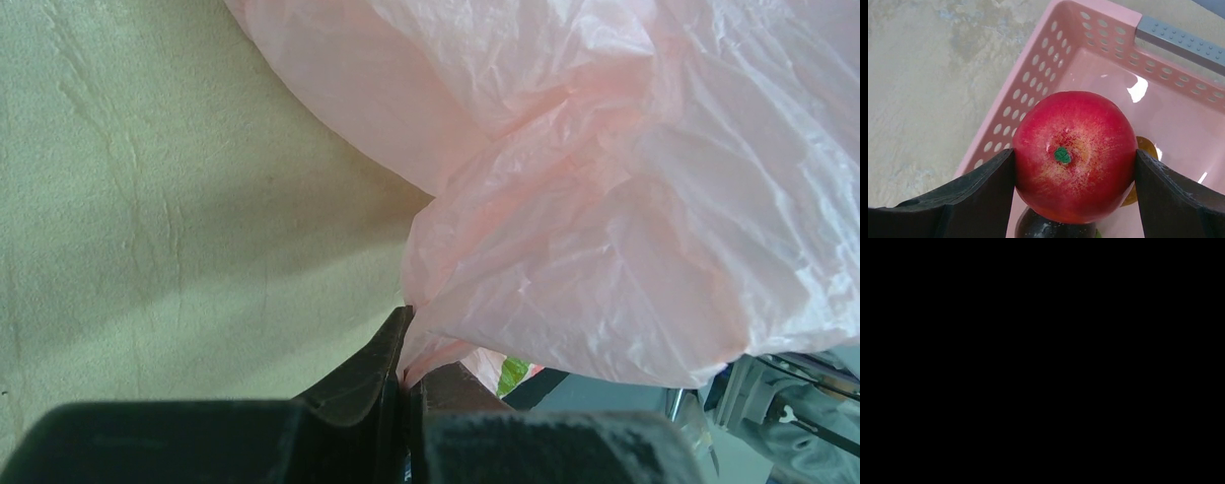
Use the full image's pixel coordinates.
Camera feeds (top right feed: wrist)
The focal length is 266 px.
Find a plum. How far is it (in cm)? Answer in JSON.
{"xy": [1055, 237], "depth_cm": 18.5}
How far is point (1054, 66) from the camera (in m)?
0.234
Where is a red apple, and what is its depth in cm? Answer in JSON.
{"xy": [1075, 156], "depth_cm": 11.6}
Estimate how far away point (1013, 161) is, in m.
0.126
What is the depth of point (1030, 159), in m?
0.121
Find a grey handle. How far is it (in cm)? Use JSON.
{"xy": [1195, 49], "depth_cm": 17.0}
